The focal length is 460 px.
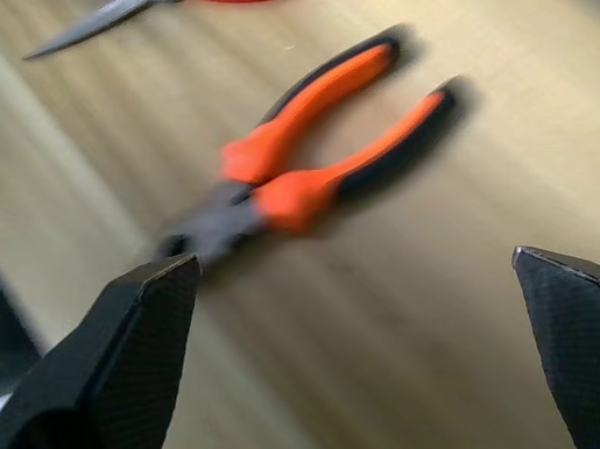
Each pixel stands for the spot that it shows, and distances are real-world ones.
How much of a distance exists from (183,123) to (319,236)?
8.7cm

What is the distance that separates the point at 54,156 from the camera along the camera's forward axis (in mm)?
215

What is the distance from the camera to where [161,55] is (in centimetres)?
23.0

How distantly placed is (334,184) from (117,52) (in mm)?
144

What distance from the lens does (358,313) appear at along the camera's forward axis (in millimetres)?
171

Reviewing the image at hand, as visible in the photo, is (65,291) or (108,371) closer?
(108,371)

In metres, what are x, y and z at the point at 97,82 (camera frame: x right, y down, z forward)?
(-0.100, -0.070, 0.228)

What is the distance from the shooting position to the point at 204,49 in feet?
0.745

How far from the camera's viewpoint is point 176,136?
210 millimetres

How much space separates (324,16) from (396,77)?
51 mm

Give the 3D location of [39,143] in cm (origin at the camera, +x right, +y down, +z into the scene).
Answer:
(-12.3, -3.8, 21.9)

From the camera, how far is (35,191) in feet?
0.693

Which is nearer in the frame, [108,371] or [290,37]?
[108,371]

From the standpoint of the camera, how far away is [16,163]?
0.712 ft

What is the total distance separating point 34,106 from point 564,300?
0.786 ft

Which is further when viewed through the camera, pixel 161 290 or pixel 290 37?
pixel 290 37

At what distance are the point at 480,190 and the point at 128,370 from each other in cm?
15.2

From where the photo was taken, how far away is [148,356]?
0.238 ft

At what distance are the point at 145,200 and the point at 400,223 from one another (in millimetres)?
109

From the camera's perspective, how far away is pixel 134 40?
9.26 inches

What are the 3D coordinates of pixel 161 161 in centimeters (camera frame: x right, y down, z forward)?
(-6.2, -2.8, 20.7)

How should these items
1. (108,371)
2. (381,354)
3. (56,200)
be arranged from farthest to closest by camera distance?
(56,200), (381,354), (108,371)

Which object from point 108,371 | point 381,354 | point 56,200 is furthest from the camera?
point 56,200
